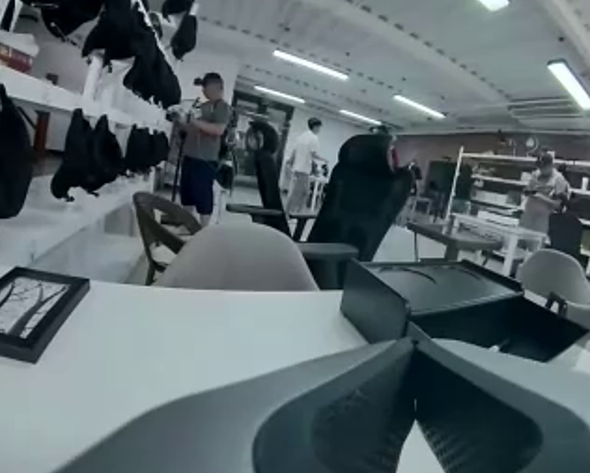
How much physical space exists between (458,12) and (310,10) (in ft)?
5.78

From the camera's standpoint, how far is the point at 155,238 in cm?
127.1

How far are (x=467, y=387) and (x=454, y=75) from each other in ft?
14.21

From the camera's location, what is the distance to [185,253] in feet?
2.19

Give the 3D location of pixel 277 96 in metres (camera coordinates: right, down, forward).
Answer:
(-0.440, -2.494, 4.920)

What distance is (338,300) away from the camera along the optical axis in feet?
1.45

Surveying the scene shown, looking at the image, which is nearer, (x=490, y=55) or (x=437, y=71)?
(x=490, y=55)

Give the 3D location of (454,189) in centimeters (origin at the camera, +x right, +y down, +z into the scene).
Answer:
(243.6, -71.5, 383.6)

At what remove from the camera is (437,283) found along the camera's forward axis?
0.35 metres

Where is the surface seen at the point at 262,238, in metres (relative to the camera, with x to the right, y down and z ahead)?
(-0.080, 0.005, 0.718)

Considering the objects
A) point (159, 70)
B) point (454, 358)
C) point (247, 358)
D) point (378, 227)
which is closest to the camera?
point (454, 358)

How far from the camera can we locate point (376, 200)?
3.443ft

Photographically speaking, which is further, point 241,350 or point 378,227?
point 378,227

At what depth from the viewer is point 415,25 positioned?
2.52m

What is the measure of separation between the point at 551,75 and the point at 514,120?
4.328 ft

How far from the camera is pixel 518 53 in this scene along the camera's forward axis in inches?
83.41

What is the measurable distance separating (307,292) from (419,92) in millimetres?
4875

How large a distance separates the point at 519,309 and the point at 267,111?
17.451 feet

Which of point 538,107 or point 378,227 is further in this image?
point 538,107

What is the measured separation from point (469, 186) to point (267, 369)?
15.245ft

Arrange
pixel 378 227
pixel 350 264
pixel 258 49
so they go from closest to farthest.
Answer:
1. pixel 350 264
2. pixel 378 227
3. pixel 258 49

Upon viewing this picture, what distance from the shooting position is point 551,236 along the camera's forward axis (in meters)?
1.49

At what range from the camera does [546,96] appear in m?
2.71
